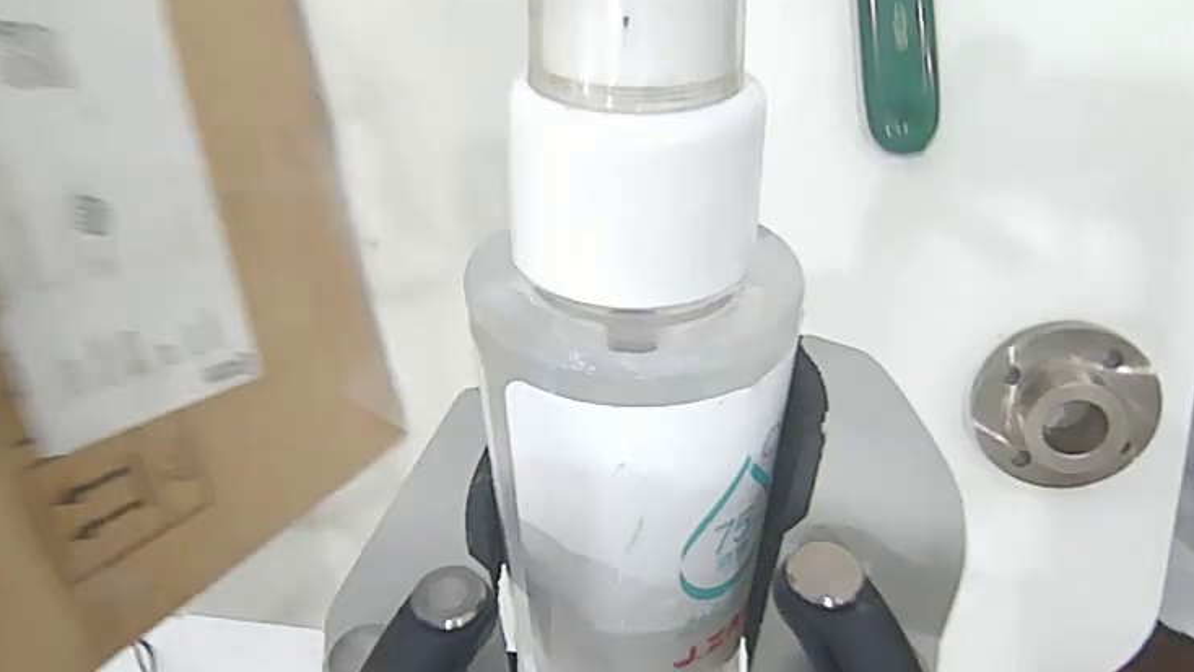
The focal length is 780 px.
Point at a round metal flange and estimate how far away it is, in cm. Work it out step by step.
Position in the image: (1067, 404)
Endpoints: (971, 405), (1160, 405)
Size in pixels = 1160 − 971 = 189 px
Physical size ≈ 5.7 cm
Distance = focal length × physical size / size in pixels = 780 × 5.7 / 189 = 23.5 cm
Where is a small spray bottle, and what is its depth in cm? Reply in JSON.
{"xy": [633, 303], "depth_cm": 8.2}
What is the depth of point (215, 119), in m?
0.24
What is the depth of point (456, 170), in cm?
28.5
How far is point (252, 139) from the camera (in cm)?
25.9
